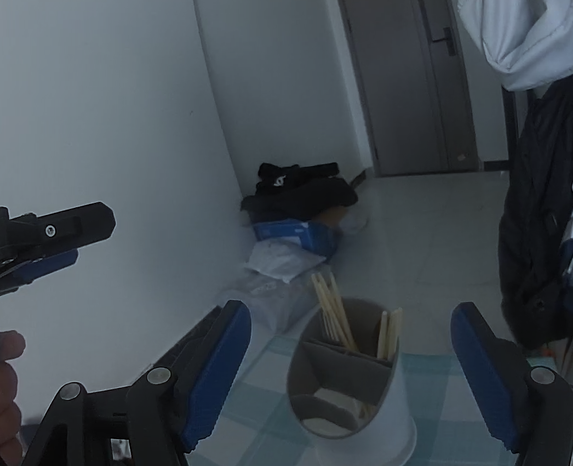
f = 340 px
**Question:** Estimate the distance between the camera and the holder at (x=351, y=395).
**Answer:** It's about 0.30 metres away.

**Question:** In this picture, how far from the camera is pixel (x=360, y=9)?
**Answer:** Approximately 2.09 metres.

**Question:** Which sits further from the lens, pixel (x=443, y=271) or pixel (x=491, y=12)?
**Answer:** Pixel (x=443, y=271) lies farther out.

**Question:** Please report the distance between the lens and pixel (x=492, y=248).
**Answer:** Estimated at 1.28 metres.

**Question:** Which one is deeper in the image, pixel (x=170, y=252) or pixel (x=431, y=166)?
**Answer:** Pixel (x=431, y=166) is the more distant one.

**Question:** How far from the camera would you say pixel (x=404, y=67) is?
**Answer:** I'd estimate 2.13 metres.

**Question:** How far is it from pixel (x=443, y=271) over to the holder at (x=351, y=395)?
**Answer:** About 1.11 metres.

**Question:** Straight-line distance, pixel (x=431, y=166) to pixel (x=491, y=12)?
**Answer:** Straight line: 2.23 metres.

